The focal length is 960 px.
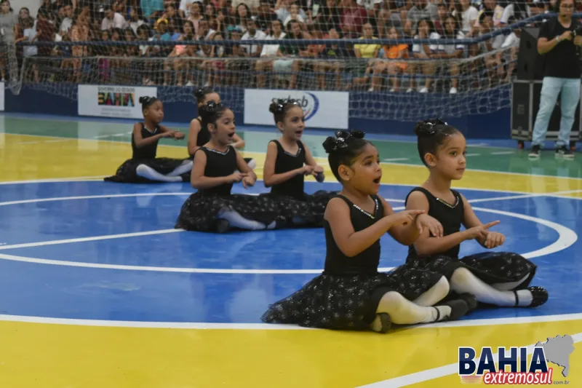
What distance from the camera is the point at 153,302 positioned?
16.5 ft

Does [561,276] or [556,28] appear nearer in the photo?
[561,276]

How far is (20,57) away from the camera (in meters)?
23.3

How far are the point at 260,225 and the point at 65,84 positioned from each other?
52.7 feet

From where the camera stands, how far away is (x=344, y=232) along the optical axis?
15.2 feet

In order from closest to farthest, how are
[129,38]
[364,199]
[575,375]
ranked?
1. [575,375]
2. [364,199]
3. [129,38]

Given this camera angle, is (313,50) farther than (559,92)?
Yes

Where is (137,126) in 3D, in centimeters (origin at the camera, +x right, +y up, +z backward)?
(-174, 76, -1086)

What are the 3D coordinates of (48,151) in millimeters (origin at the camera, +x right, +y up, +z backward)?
(-3515, 622, -13914)

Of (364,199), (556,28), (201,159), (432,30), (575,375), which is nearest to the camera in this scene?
(575,375)

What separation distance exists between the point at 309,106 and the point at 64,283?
12.6 meters

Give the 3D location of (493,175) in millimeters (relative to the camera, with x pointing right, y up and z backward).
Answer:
(2314, 216, -10969)

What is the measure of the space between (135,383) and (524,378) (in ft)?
4.92

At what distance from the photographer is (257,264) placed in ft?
20.2

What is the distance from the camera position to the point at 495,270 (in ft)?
16.6

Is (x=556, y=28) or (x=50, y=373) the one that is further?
(x=556, y=28)

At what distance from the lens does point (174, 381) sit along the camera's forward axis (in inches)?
147

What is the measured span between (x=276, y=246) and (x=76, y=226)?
5.67 feet

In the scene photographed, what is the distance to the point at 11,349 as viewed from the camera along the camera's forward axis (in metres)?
4.11

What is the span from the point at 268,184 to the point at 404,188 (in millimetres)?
2495

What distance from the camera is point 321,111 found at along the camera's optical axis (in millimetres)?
17656

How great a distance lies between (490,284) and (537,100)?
29.9 feet

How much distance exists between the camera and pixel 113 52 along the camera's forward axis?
21469 mm
